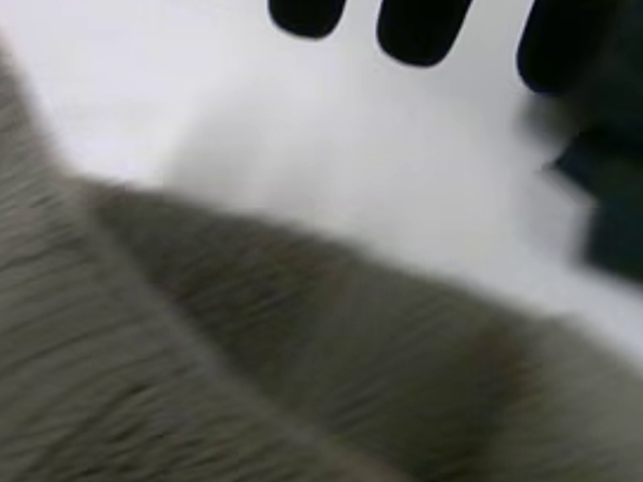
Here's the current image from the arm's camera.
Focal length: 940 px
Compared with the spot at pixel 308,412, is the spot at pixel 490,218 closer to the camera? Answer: no
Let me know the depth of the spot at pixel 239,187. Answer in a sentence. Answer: The estimated depth of the spot at pixel 239,187 from the camera is 26.1 centimeters.
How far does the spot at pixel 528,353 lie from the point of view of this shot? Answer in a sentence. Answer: The distance between the camera and the spot at pixel 528,353 comes out to 24.2 centimeters.
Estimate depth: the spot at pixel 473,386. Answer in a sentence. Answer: The spot at pixel 473,386 is at a depth of 23.0 centimeters.
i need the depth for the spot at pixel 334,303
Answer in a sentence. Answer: In camera coordinates, the spot at pixel 334,303 has a depth of 23.9 centimeters.
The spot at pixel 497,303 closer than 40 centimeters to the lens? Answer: yes
